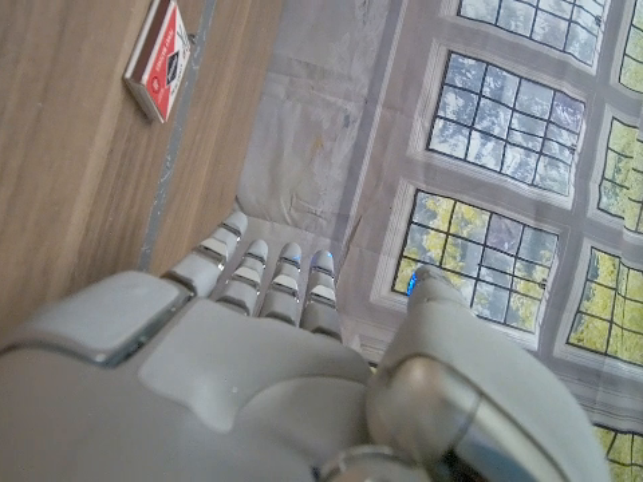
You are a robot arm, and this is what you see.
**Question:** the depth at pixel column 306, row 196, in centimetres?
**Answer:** 50.4 cm.

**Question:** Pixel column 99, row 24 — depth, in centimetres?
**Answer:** Looks like 13.5 cm.

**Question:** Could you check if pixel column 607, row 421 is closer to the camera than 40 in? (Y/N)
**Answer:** Y

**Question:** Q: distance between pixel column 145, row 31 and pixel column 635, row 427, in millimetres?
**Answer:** ~927 mm

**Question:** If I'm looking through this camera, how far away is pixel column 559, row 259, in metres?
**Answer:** Estimated at 0.560 m.

